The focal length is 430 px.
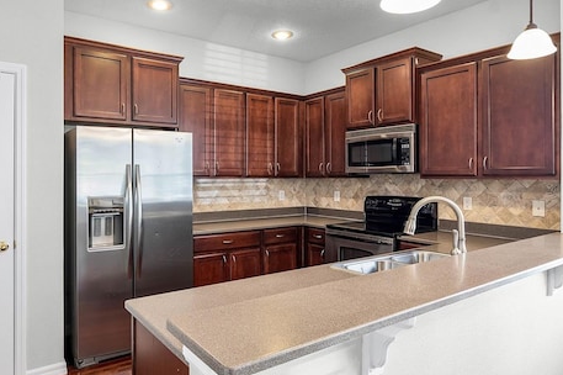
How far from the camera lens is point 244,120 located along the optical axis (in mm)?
4489

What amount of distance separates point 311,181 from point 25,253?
340 centimetres

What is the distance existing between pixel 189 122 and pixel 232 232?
115cm

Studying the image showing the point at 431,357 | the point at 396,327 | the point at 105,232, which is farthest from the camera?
the point at 105,232

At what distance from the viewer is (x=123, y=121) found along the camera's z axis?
344cm

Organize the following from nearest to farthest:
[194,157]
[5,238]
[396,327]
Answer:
[396,327], [5,238], [194,157]

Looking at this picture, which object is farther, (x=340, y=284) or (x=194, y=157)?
(x=194, y=157)

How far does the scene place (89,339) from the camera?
3065 mm

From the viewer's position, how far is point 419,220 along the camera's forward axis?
3937 mm

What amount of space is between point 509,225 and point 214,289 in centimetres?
270

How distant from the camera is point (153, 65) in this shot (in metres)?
3.56

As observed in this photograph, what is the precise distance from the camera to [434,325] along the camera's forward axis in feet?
5.41

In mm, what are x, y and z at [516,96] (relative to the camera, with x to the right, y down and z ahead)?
(1641, -639, 3090)

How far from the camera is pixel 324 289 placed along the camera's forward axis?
131 cm

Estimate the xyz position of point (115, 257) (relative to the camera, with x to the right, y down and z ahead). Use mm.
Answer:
(-1265, 527, 3164)

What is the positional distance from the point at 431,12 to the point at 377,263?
102 inches

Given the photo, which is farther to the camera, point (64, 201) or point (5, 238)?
point (64, 201)

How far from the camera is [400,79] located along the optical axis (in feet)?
12.2

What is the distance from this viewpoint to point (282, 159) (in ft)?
15.8

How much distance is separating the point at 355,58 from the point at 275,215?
200 centimetres

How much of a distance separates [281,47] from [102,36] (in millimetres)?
1902

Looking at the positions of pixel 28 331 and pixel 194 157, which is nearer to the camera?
pixel 28 331

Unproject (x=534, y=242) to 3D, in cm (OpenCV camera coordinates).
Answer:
(126, 27, 224)
